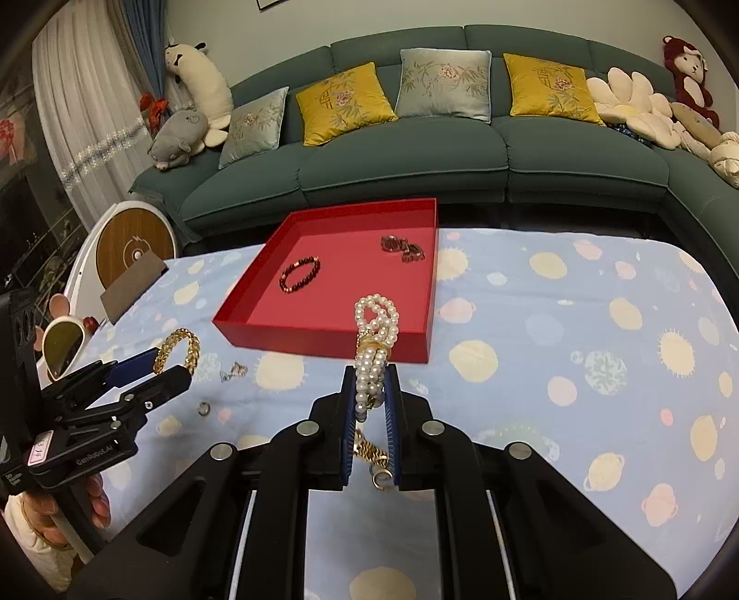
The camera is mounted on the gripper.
Taking the gold watch seen at <369, 450> as the reference, the silver pendant seen at <233, 370> is farther away by 96 mm.
Looking through the camera, pixel <559, 407> is about 188 mm away.
The distance from the camera to pixel <580, 154> is 617 mm.
Pixel <264, 459> sits 62 mm from the camera.
The segment joining the gold watch seen at <369, 450> and the silver pendant seen at <233, 370> has a length of 190 mm.
The camera sees pixel <285, 301> at a depth of 365 mm.
Ranking pixel <451, 79> and pixel <167, 413> by depth, the farther comes out as pixel <451, 79>.
